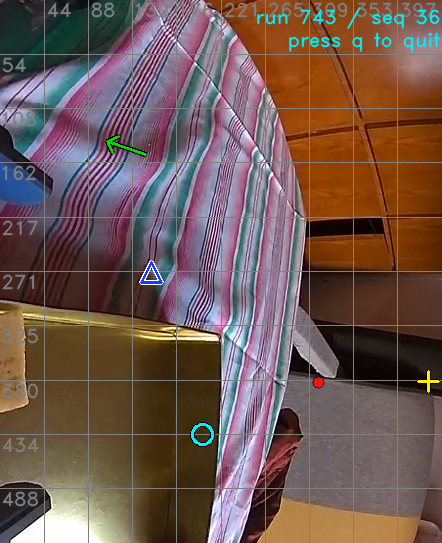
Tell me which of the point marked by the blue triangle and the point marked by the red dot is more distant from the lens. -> The point marked by the red dot.
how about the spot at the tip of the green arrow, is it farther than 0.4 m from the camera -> No.
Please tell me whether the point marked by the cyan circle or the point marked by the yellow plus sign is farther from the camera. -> The point marked by the yellow plus sign.
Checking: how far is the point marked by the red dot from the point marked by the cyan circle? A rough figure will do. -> 0.80 m.
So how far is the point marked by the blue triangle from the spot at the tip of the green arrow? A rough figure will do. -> 0.13 m.
